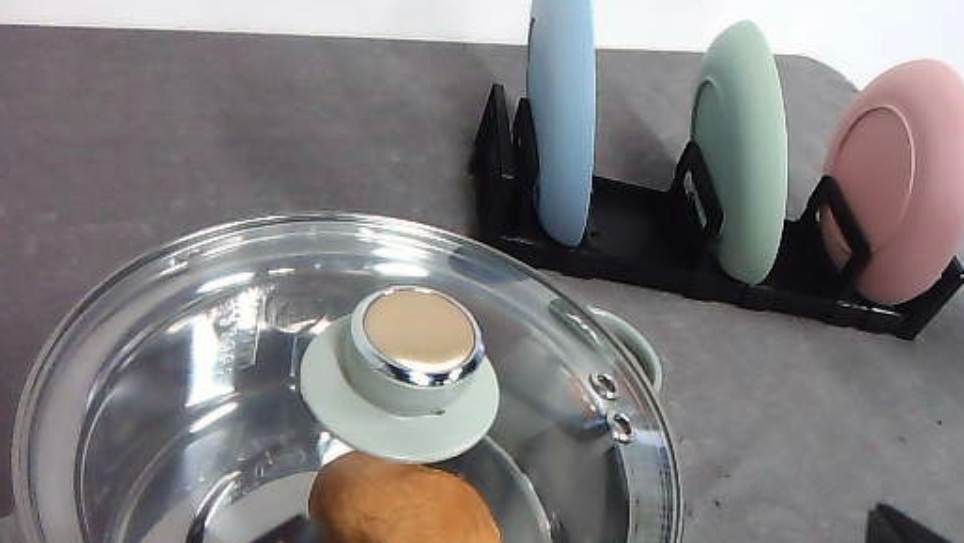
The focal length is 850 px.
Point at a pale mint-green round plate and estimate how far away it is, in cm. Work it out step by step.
Pixel: (737, 126)
Edges: (728, 28), (753, 283)
Size in the image = sqrt((753 - 728)^2 + (283 - 28)^2) = 256 px
Physical size ≈ 19.3 cm
Depth = focal length * physical size / size in the image = 850 * 19.3 / 256 = 64.1 cm
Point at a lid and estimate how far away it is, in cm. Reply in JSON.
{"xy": [170, 442], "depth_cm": 37.1}
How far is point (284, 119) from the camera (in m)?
0.674
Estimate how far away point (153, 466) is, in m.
0.365
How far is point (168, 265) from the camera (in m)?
0.346
